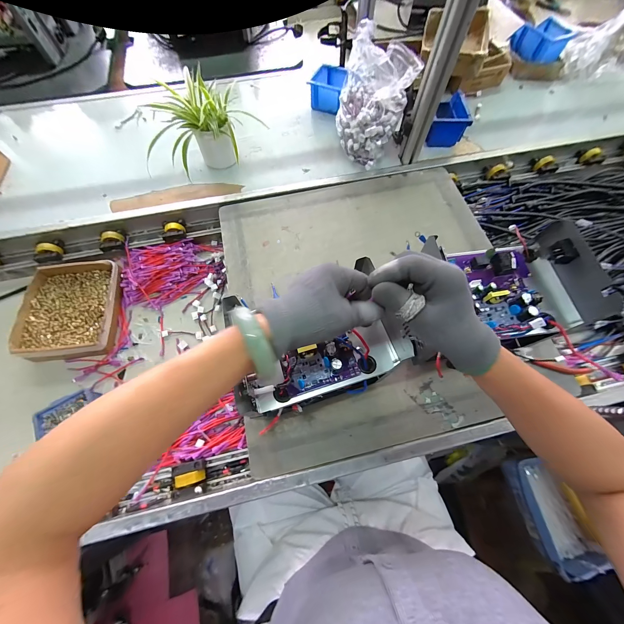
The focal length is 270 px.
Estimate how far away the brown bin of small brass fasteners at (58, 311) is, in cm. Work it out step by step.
Edge pixels: (17, 312), (119, 312)
True size ≈ 23.6 cm
Size in the image = 119 − 17 = 102 px
Depth = focal length × true size ÷ size in the image = 270 × 23.6 ÷ 102 = 62.5 cm
